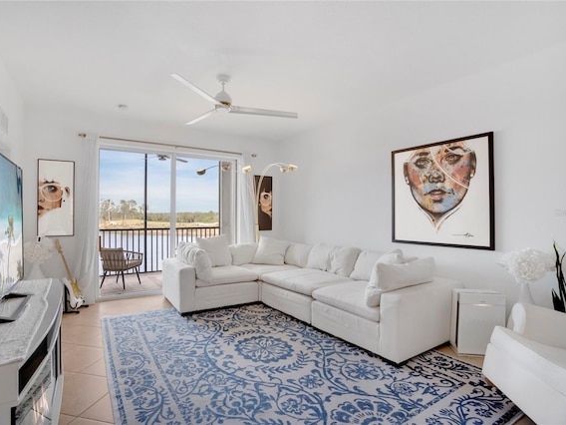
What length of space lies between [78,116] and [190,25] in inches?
115

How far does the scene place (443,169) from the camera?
11.3ft

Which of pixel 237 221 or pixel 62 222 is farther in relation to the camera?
pixel 237 221

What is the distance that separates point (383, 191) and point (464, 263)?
1.26 m

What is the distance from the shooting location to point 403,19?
2.29 metres

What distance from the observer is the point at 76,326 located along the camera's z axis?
345 cm

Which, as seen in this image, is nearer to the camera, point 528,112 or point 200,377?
point 200,377

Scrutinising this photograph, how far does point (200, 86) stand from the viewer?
3.37 metres

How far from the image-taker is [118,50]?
2.64 metres

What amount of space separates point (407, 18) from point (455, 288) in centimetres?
235

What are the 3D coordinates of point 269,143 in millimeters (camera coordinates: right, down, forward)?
(-263, -1309, 5998)

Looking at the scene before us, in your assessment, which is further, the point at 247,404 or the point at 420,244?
the point at 420,244

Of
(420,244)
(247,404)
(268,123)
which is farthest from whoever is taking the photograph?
(268,123)

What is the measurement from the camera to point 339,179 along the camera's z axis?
474 cm

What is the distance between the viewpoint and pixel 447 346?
3016 mm

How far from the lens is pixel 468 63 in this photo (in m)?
2.97

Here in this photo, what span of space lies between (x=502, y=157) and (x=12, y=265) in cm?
403

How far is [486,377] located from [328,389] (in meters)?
1.09

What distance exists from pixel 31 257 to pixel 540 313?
16.0 feet

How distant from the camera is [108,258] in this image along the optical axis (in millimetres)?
4740

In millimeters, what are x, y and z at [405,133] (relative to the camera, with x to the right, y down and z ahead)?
(1455, -949, 3861)

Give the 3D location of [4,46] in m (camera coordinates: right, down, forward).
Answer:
(-2.29, -1.36, 2.53)

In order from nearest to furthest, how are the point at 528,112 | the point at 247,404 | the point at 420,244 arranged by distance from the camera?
the point at 247,404 < the point at 528,112 < the point at 420,244
